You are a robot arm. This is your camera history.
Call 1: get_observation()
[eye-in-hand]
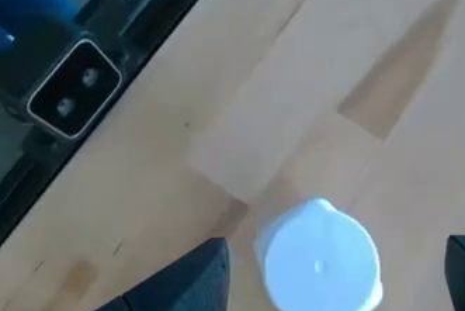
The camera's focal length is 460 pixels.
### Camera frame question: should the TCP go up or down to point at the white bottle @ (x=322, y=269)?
Down.

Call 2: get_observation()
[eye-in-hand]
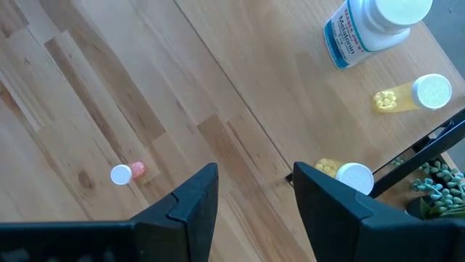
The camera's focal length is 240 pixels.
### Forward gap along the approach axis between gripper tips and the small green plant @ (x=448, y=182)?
Around 20.0 centimeters.

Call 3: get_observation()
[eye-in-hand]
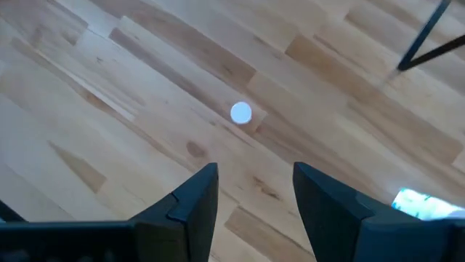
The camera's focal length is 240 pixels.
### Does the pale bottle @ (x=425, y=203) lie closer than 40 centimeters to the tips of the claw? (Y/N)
Y.

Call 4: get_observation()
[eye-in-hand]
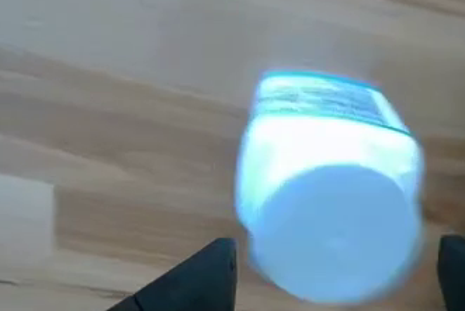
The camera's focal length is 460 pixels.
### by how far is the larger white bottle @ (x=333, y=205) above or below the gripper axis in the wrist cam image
Up: 1.4 centimeters.

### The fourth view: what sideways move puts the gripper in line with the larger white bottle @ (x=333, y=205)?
Left: 0.3 centimeters.

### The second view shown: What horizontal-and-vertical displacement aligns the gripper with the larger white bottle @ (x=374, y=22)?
Right: 8.5 centimeters, up: 7.0 centimeters.

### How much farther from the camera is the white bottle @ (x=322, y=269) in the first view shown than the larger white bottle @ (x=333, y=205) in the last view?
5.0 centimeters.

